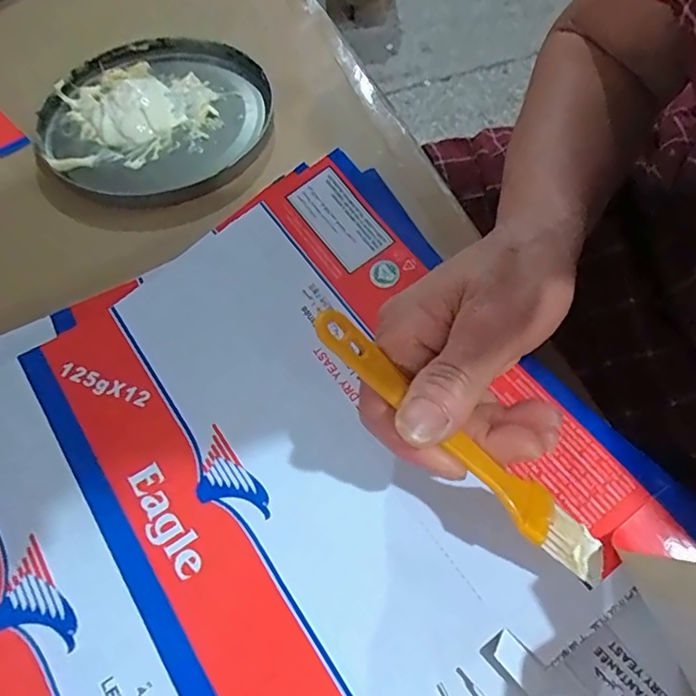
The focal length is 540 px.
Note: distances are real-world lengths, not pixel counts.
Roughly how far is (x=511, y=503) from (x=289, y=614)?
0.334 ft

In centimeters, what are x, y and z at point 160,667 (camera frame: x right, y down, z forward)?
(-7.2, 12.3, 20.9)

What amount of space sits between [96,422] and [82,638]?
0.095 metres

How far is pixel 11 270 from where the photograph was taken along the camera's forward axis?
35.5cm

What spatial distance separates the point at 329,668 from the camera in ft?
0.701

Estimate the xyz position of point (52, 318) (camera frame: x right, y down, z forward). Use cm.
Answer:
(-16.4, -1.6, 30.1)

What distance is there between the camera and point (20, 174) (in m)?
0.375

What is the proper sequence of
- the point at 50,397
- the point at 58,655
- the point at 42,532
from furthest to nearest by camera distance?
1. the point at 50,397
2. the point at 42,532
3. the point at 58,655

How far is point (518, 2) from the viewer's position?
5.834 feet

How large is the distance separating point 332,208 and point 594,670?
0.788 ft

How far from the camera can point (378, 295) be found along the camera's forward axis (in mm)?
281

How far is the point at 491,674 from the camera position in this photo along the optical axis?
0.206 metres

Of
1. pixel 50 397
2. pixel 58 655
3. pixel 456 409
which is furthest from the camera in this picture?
pixel 50 397

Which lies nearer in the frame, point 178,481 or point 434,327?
point 434,327

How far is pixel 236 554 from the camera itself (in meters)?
0.232

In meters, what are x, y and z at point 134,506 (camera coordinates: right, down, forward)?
(-0.095, 0.071, 0.242)

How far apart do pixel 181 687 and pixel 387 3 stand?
192.1 cm

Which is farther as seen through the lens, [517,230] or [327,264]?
[327,264]

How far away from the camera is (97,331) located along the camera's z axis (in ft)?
0.926

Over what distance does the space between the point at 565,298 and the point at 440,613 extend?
0.134m

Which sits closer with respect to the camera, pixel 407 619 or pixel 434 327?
pixel 434 327

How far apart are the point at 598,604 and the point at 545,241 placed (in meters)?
0.141

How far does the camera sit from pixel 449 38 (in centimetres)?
166.9
